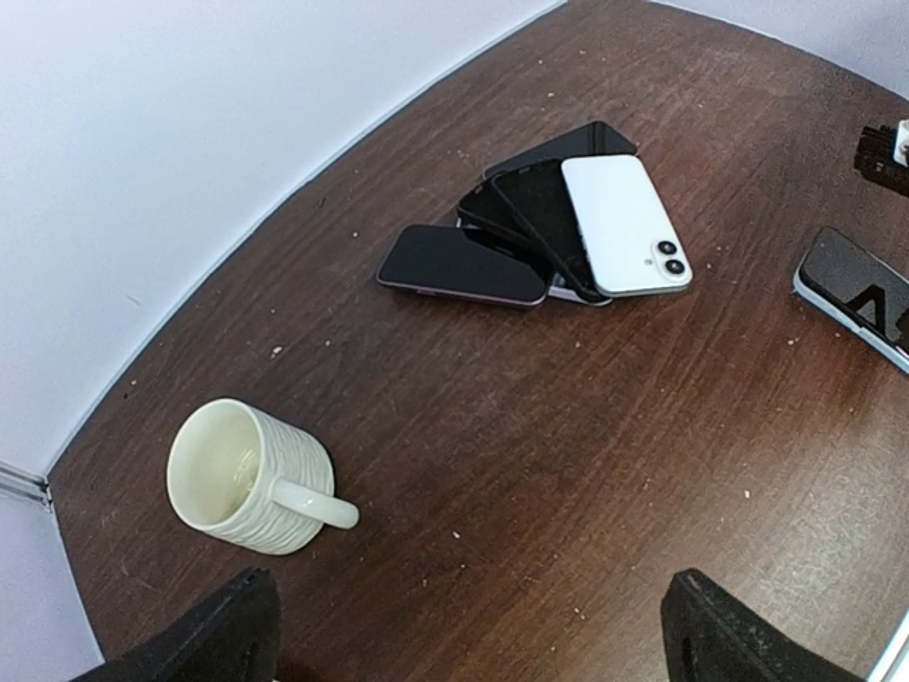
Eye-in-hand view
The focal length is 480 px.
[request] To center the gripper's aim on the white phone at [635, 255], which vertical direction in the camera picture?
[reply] up
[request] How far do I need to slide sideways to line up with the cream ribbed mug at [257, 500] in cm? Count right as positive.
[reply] -13.0
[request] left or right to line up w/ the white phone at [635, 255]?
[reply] right
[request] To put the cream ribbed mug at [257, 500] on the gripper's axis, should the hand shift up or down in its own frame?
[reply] down
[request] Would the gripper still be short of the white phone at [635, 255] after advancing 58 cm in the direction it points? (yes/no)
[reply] No.
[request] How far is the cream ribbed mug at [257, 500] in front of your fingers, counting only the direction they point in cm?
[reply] 14.0
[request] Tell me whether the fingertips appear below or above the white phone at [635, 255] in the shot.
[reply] Below.
